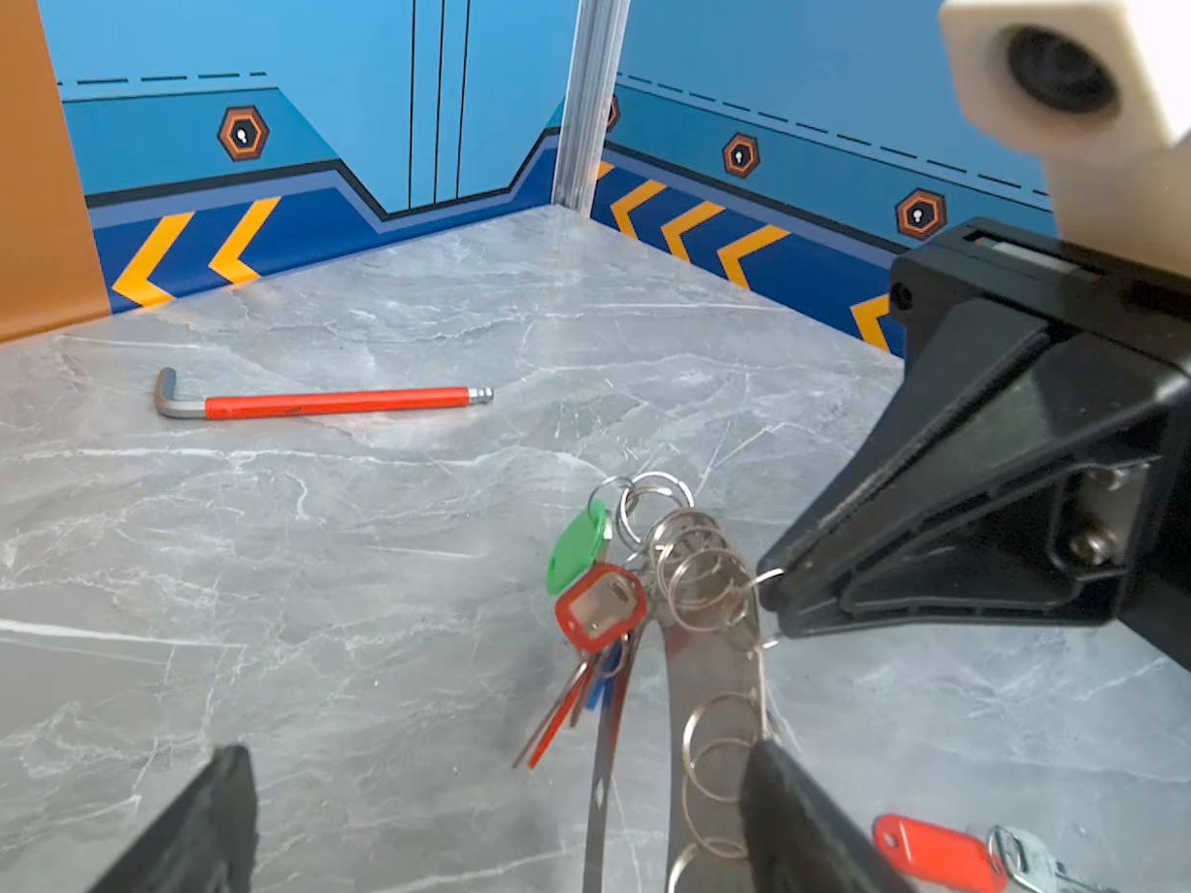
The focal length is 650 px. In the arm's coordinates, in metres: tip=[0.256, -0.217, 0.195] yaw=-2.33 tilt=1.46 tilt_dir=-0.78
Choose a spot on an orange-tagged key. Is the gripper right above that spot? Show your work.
Orange-tagged key: at (929, 852)
Where the gripper would land: below the picture
Error right in the picture ≈ 0.202 m
Error up in the picture ≈ 0.077 m
Picture right, in the arm's axes = (cos(yaw), sin(yaw)) = (cos(-2.33), sin(-2.33)) = (-0.688, -0.725)
Picture up, in the arm's axes = (-sin(yaw), cos(yaw)) = (0.725, -0.688)
Move = error right · picture right + error up · picture up = 0.202 · (-0.688, -0.725) + 0.077 · (0.725, -0.688) = (-0.083, -0.199) m
Goal = tip + move = (0.256, -0.217) + (-0.083, -0.199) = (0.173, -0.416) m
Length of the move = √((-0.083)² + (-0.199)²) = 0.216 m
Lined up (within 0.02 m)? 0.216 ≥ 0.02, so no
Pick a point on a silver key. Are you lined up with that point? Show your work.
Silver key: at (1020, 852)
Where the gripper would land: below the picture
Error right in the picture ≈ 0.245 m
Error up in the picture ≈ 0.079 m
Picture right, in the arm's axes = (cos(yaw), sin(yaw)) = (cos(-2.33), sin(-2.33)) = (-0.688, -0.725)
Picture up, in the arm's axes = (-sin(yaw), cos(yaw)) = (0.725, -0.688)
Move = error right · picture right + error up · picture up = 0.245 · (-0.688, -0.725) + 0.079 · (0.725, -0.688) = (-0.111, -0.232) m
Goal = tip + move = (0.256, -0.217) + (-0.111, -0.232) = (0.145, -0.449) m
Length of the move = √((-0.111)² + (-0.232)²) = 0.257 m
Lined up (within 0.02 m)? 0.257 ≥ 0.02, so no
